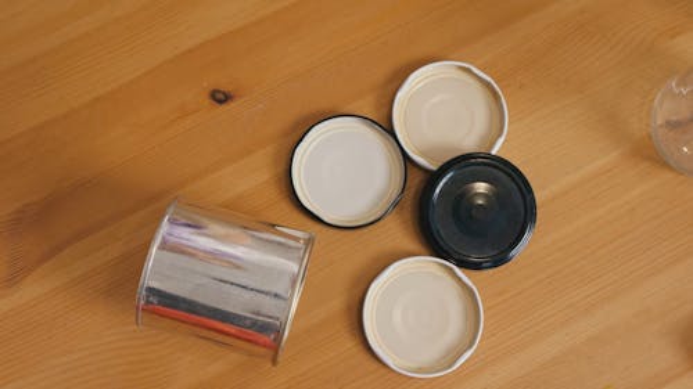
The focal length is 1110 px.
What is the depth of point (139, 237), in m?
0.643
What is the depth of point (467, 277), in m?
0.644
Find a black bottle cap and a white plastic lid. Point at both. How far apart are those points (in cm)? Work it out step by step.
Black bottle cap: pixel (477, 211), depth ≈ 64.1 cm
White plastic lid: pixel (423, 317), depth ≈ 64.0 cm
Gap in the image plane ≈ 6.9 cm
Depth gap = 64.1 − 64.0 = 0.1 cm
Distance = √(gap in the image plane² + depth gap²) = √(6.9² + 0.1²) = 6.9 cm
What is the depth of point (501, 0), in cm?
66.7
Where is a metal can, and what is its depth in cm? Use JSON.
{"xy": [223, 278], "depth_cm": 58.3}
